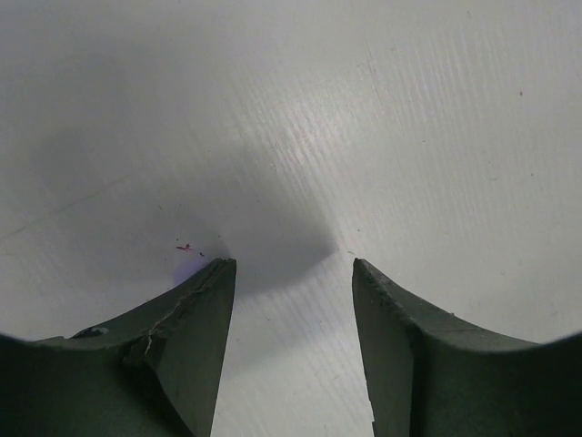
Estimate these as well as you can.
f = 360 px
Q: Find the distance between the surface at (210, 137) and the surface at (460, 335). A rough figure will do. Write numbers in words.
A: Eleven centimetres.
Q: Find the distance between the surface at (547, 113) and the surface at (429, 352). A rough figure will do. Write numbers in words.
A: Seventeen centimetres.
Q: Find the distance between the surface at (95, 221) and the surface at (239, 352). A rough figure will do. Write numbers in words.
A: Eight centimetres.
Q: Is the surface at (210, 137) set back farther from the camera than the surface at (15, 384)?
A: Yes.
Q: In this photo, does the surface at (429, 352) lie less than 10 centimetres from the point the shot was taken from?
A: Yes.
Q: depth of the surface at (95, 221)
A rough figure will do. Write numbers in words.
A: Thirteen centimetres.
